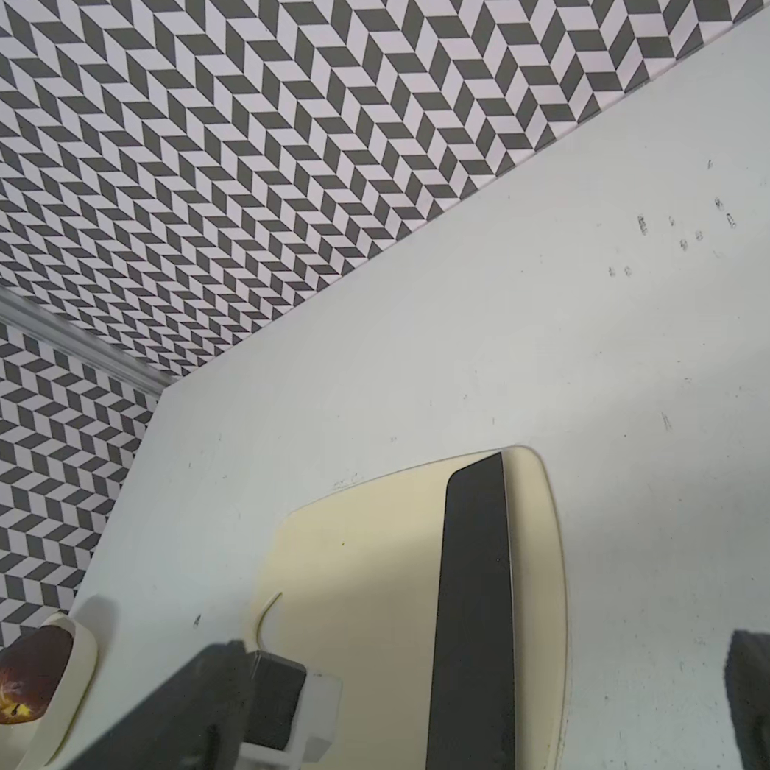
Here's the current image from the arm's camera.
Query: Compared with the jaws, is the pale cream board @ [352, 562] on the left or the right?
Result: Left.
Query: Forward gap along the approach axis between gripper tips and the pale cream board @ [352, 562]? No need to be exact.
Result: 201 millimeters.
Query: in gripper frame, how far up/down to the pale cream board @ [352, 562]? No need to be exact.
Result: Down by 194 millimeters.
